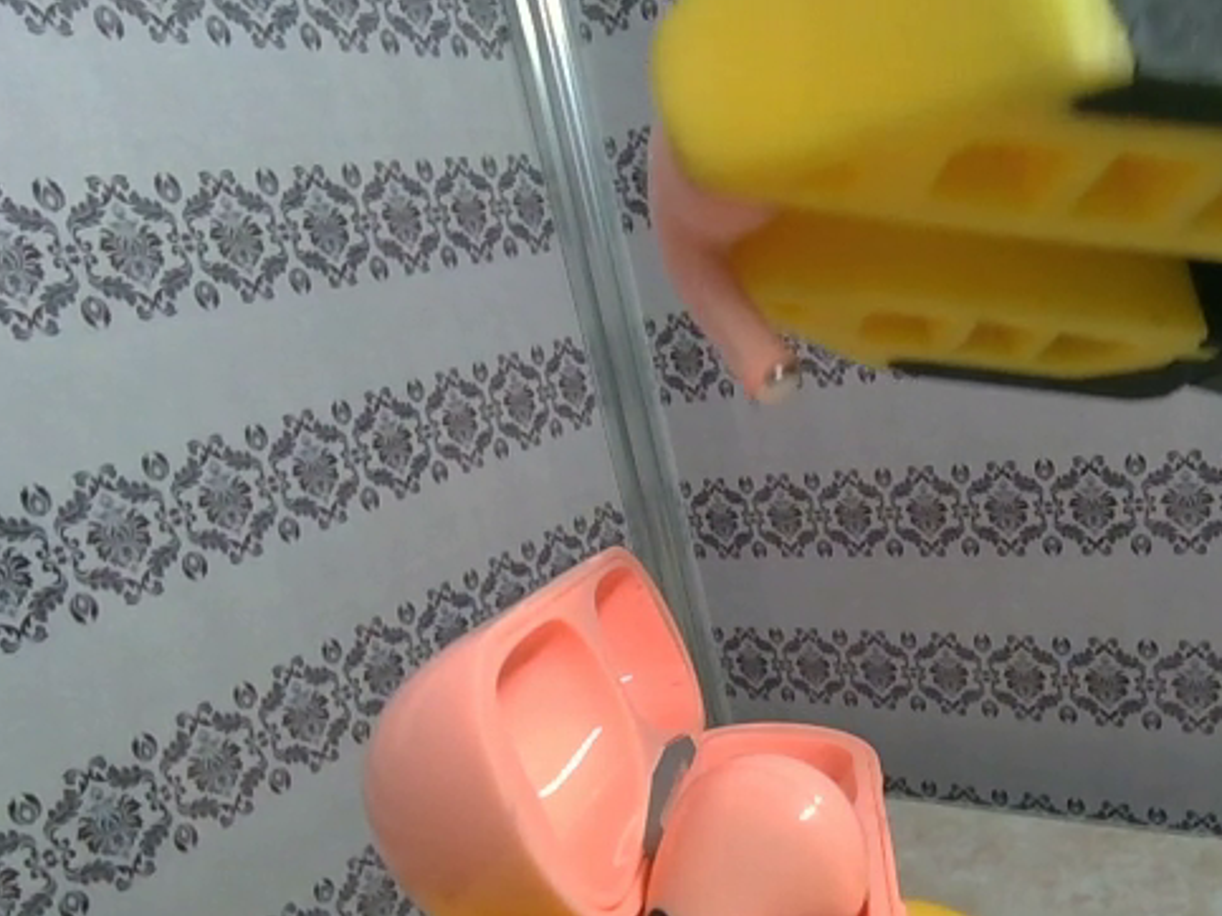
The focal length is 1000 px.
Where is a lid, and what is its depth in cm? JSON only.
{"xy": [580, 669], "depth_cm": 8.1}
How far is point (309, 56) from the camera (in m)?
0.586
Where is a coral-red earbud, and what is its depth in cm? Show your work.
Location: (755, 889)
Edges: (648, 876), (866, 876)
Size in the image = 866 - 648 = 218 px
True size ≈ 1.5 cm
Distance = focal length · true size / size in the image = 1000 · 1.5 / 218 = 6.9 cm
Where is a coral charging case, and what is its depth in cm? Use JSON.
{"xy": [502, 732], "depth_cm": 5.9}
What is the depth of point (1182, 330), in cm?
11.1
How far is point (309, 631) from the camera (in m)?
0.592
